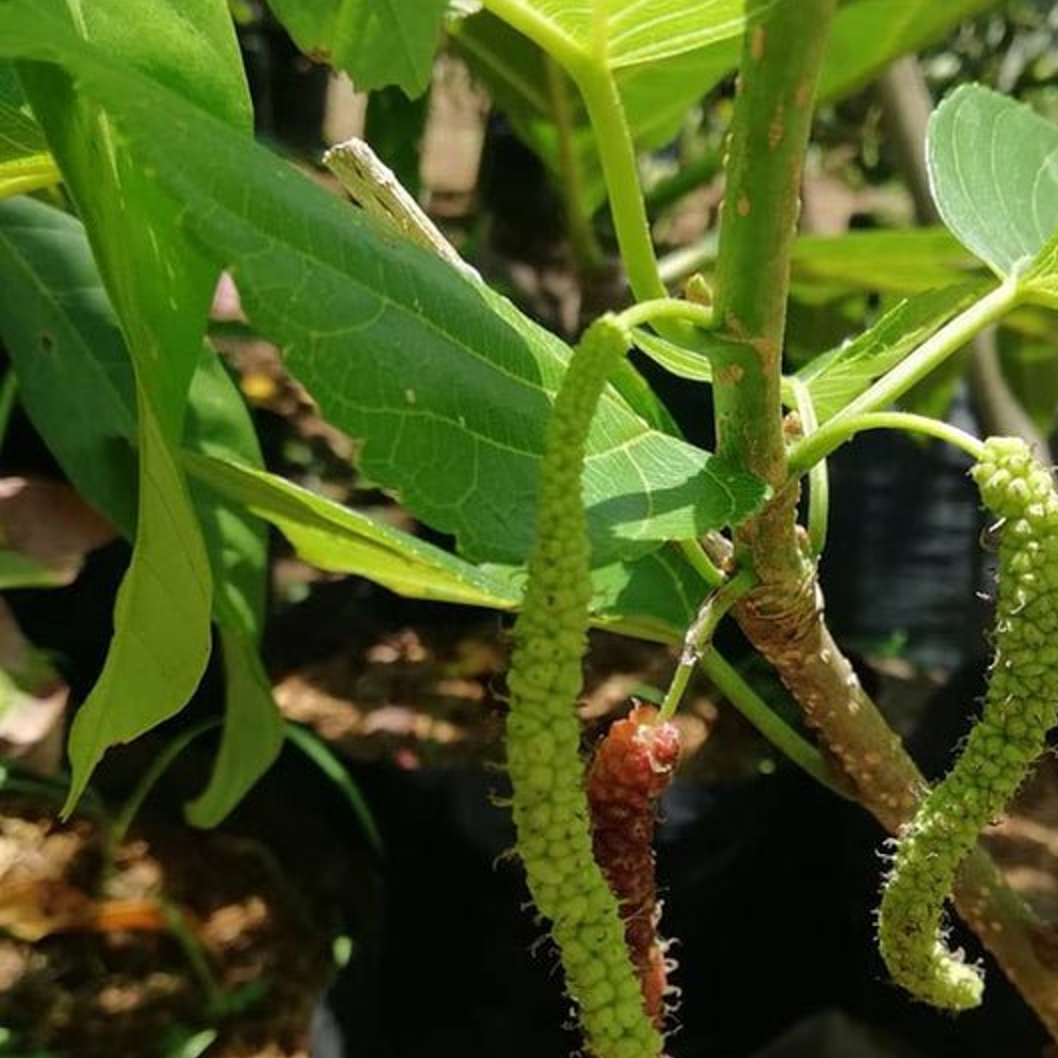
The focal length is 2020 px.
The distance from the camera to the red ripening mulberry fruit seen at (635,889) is 0.264 m.
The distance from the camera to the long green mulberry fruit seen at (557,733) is 0.219 m.
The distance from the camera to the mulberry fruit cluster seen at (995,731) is 0.244 m.
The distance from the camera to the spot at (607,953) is 0.230 m.
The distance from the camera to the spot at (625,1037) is 0.232 m.
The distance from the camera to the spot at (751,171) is 0.231 m.
